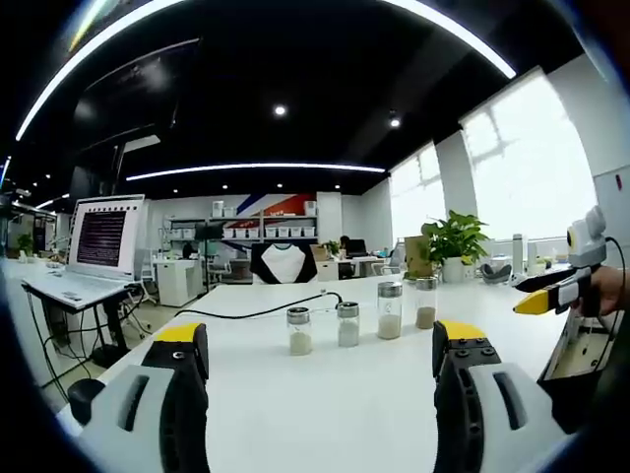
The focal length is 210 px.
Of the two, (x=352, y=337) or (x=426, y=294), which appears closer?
(x=352, y=337)

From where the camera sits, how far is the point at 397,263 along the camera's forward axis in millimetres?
2948

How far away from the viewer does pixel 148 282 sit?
244.8cm

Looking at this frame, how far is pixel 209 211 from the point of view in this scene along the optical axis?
5.07 m

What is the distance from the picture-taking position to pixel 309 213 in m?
5.38

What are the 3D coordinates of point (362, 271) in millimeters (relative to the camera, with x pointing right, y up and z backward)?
(828, -757, -4150)

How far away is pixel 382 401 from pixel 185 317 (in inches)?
22.35

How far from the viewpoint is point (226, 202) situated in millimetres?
5239

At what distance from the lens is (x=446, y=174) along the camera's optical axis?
8.689 feet

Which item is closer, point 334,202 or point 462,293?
point 462,293

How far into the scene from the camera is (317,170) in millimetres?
4817

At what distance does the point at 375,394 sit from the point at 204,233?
156.26 inches

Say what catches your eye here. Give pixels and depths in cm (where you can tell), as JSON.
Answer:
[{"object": "black cable", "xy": [255, 314]}, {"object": "laptop", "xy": [103, 241]}, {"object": "white table", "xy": [325, 404], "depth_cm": 19.9}]

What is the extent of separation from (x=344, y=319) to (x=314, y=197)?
5.44m

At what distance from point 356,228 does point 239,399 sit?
558.8 centimetres

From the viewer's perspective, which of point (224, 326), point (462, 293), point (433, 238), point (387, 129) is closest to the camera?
point (224, 326)

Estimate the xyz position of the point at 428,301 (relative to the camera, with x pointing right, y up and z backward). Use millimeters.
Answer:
(245, -153, -414)

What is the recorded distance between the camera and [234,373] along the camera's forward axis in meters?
0.26
